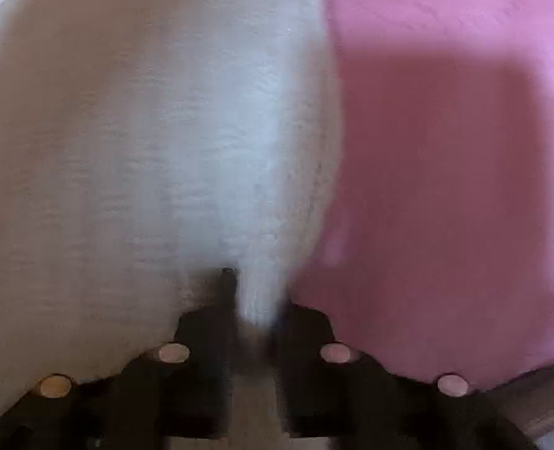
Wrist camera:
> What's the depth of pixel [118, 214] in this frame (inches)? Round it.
It's about 6 in away.
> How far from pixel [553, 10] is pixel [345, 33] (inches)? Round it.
About 4 in.
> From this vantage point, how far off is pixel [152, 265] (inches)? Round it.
I'd estimate 5 in.
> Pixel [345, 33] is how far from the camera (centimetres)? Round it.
Looks like 14 cm.
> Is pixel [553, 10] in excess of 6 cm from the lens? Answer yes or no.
Yes.
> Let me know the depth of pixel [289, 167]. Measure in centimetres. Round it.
13 cm from the camera.
